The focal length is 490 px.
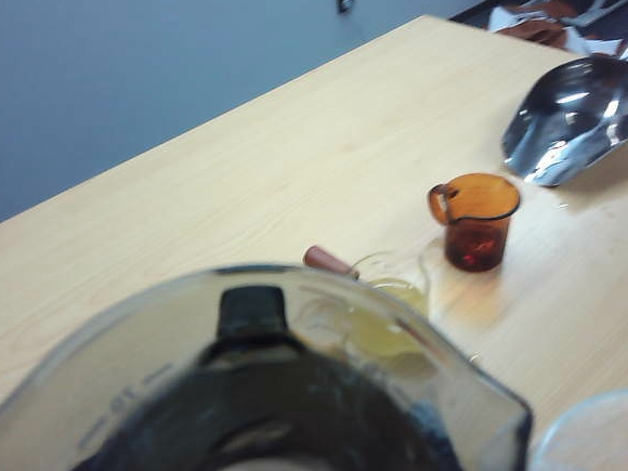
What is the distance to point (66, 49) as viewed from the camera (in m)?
1.457

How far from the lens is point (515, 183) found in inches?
18.82

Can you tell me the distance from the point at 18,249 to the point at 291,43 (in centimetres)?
170.9

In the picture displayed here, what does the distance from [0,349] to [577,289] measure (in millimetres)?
468

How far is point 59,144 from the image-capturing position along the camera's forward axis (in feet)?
5.145

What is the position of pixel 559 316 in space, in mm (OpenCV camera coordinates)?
(182, 60, 363)

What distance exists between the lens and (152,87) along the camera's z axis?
1.682 metres

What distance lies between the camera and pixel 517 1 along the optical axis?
2.993 metres

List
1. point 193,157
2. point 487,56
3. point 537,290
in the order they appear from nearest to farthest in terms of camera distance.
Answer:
1. point 537,290
2. point 193,157
3. point 487,56

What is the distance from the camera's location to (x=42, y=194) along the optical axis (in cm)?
161.2

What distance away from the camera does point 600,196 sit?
449 mm

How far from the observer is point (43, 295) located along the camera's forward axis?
0.456 metres

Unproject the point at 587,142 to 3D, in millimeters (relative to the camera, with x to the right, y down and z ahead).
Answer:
(268, -91, 477)

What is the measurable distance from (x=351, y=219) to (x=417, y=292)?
4.44 inches

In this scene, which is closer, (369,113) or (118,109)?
(369,113)

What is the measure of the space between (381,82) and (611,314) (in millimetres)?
429

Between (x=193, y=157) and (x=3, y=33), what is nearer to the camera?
(x=193, y=157)

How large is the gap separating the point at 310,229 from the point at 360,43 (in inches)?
79.46

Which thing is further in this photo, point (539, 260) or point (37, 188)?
point (37, 188)

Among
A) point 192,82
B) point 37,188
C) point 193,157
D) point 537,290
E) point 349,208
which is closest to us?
point 537,290

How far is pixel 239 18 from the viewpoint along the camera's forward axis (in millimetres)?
1795

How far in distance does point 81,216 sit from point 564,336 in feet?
1.564

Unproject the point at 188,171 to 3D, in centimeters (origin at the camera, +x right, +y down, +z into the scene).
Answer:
(-14.4, -7.4, 57.2)
